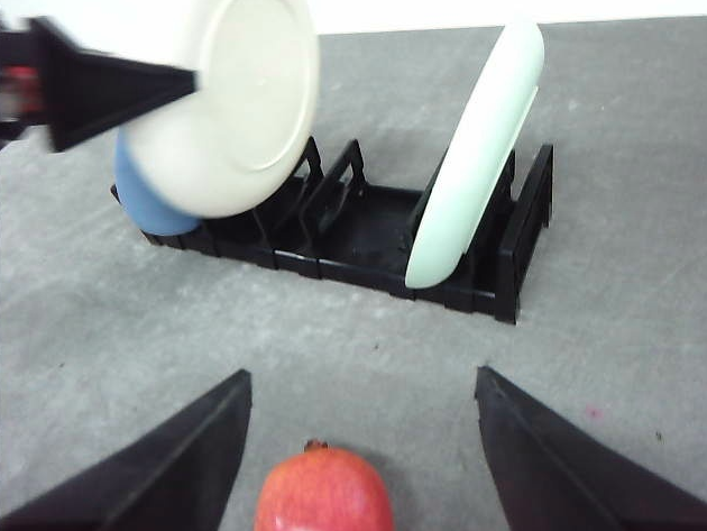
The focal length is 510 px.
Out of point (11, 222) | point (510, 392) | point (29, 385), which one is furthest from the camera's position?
point (11, 222)

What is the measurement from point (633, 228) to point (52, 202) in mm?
675

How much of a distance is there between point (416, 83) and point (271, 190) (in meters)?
0.341

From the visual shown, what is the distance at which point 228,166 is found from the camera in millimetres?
337

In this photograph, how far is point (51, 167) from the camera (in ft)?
2.414

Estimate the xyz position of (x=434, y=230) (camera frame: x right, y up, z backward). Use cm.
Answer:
(4.7, 2.0, -29.1)

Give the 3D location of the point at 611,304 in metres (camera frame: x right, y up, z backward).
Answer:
(0.187, -0.029, -0.367)

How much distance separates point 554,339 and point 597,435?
0.235 ft

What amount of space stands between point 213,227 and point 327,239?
117 mm

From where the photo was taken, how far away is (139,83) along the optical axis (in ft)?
0.919

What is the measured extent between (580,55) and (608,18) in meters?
0.087

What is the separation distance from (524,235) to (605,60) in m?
0.338

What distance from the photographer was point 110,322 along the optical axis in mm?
492

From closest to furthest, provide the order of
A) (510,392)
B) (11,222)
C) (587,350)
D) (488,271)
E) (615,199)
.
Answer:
1. (510,392)
2. (587,350)
3. (488,271)
4. (615,199)
5. (11,222)

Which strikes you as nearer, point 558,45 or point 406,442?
point 406,442

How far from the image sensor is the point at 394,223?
474 millimetres

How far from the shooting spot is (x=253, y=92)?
0.333 m

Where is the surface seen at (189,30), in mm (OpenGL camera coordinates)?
(-93, 133, -289)

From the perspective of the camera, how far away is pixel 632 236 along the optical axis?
0.402 m

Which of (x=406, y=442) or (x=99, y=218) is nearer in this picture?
(x=406, y=442)

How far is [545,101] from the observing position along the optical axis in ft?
1.784

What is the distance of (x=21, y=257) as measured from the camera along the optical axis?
1.985ft

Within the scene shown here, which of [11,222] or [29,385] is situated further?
[11,222]
